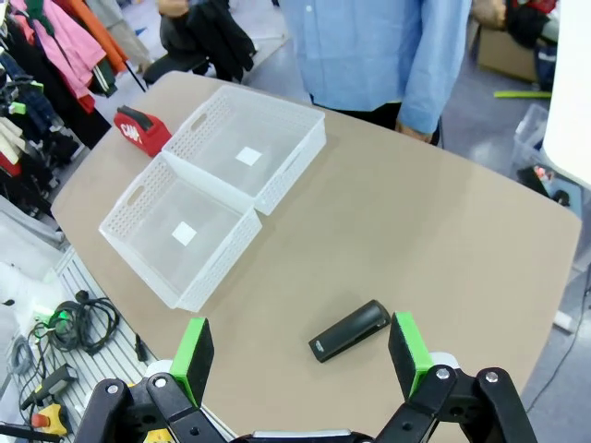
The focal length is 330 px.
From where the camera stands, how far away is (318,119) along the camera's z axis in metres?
0.604

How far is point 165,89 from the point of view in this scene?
3.071 ft

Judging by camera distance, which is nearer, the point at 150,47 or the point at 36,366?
the point at 36,366

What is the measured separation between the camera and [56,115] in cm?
150.7

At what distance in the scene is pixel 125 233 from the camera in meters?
0.663

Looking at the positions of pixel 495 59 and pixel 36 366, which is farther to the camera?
pixel 495 59

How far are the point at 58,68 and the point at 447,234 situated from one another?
1950 mm

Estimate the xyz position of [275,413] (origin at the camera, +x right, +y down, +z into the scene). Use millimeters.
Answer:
(-30, 272, 443)

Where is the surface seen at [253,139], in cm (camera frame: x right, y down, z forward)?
(-9.2, -19.3, 70.7)

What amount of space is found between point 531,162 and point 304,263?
4.936ft

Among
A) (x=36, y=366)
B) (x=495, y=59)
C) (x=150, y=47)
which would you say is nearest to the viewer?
(x=36, y=366)

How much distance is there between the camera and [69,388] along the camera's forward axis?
2.263ft

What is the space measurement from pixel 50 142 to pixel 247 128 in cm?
304.2

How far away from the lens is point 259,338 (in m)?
0.504

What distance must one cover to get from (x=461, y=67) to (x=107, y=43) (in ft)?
7.386

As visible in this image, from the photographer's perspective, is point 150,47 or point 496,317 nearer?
point 496,317

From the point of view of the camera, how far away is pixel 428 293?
1.531ft

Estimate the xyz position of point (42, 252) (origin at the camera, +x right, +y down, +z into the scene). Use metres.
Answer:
(-1.587, 0.148, 1.681)

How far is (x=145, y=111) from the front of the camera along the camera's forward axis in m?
0.910

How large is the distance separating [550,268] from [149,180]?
0.775m

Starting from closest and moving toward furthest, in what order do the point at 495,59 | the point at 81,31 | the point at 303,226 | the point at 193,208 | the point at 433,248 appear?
the point at 433,248, the point at 303,226, the point at 193,208, the point at 81,31, the point at 495,59

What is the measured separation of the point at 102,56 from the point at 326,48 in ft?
5.242

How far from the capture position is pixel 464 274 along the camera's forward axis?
463 mm
